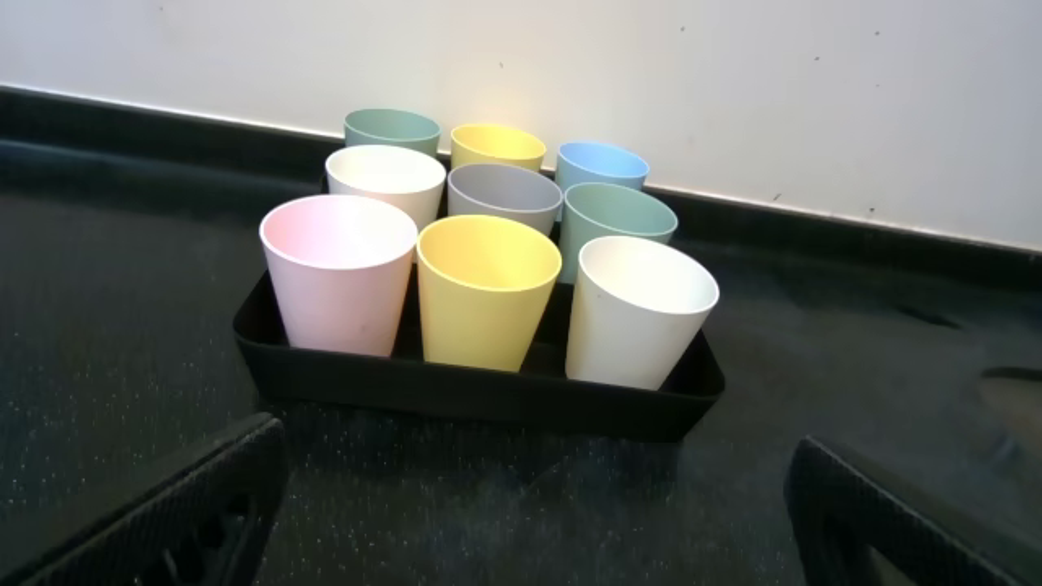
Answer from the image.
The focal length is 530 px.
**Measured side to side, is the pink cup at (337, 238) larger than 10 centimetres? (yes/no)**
No.

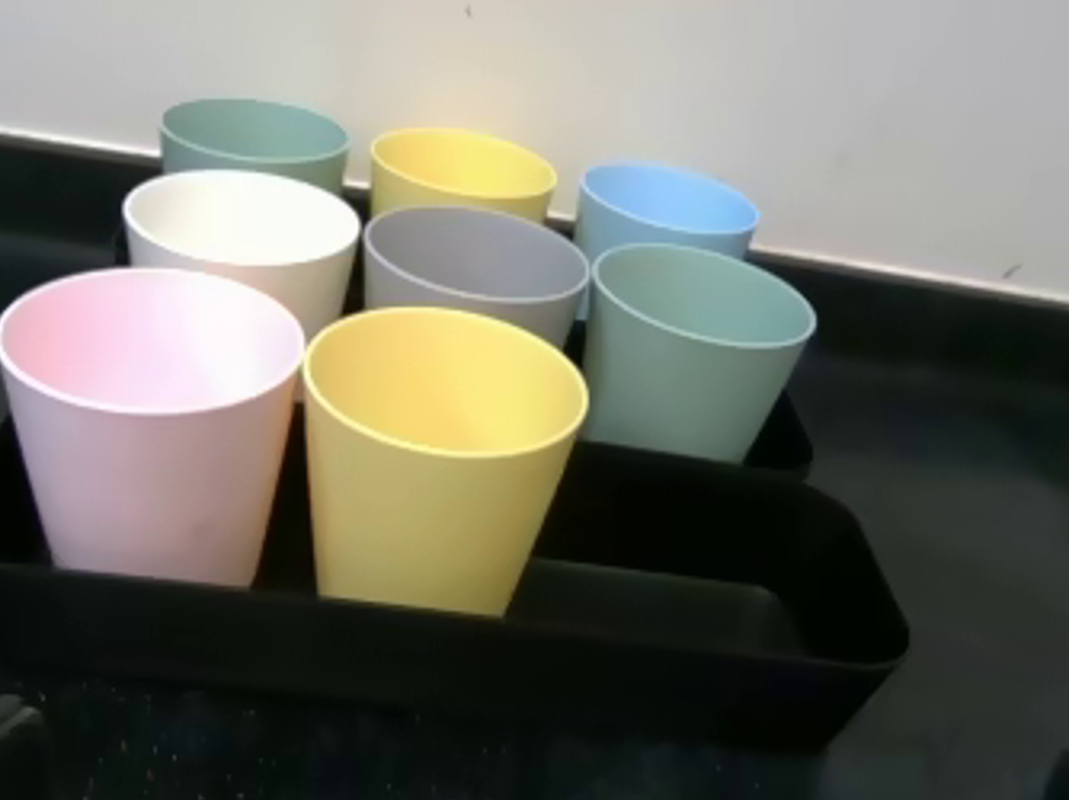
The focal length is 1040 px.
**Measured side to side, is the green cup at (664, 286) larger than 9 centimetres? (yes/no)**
No.

